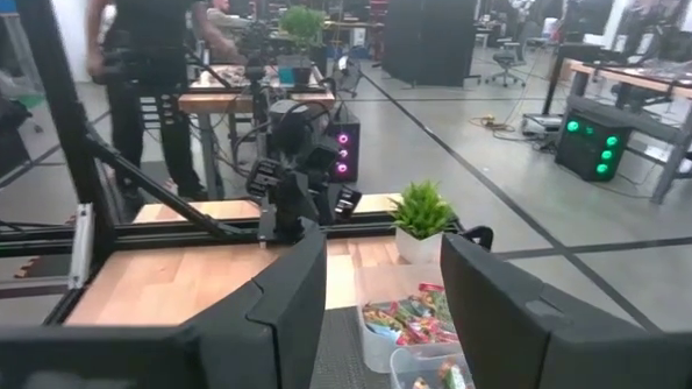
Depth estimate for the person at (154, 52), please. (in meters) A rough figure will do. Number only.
1.8
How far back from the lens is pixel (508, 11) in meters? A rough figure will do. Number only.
5.0
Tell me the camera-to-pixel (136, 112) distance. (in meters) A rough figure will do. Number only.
1.9
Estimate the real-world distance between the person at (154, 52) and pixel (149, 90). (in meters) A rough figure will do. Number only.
0.2
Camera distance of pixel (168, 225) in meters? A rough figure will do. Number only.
0.8
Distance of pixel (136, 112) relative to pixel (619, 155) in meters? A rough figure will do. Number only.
3.5
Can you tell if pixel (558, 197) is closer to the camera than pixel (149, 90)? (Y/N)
N
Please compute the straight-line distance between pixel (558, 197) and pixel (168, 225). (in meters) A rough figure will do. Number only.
2.8
